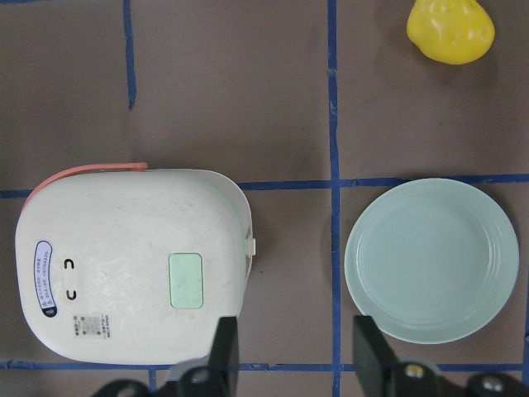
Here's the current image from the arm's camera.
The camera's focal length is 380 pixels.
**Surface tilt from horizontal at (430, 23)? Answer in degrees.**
roughly 29 deg

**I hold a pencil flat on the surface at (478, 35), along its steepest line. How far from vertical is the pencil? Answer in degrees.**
roughly 74 deg

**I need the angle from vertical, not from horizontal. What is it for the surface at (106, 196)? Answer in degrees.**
roughly 68 deg

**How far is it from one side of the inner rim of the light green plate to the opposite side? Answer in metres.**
roughly 0.184 meters

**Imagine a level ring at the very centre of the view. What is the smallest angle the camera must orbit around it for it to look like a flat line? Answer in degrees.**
roughly 81 deg

